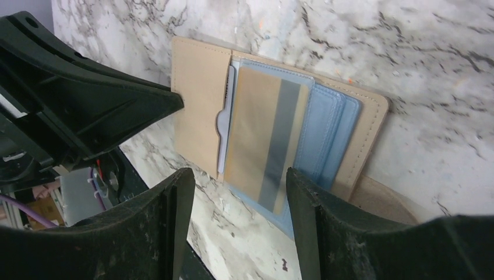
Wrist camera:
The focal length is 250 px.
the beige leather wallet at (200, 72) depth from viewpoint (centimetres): 19
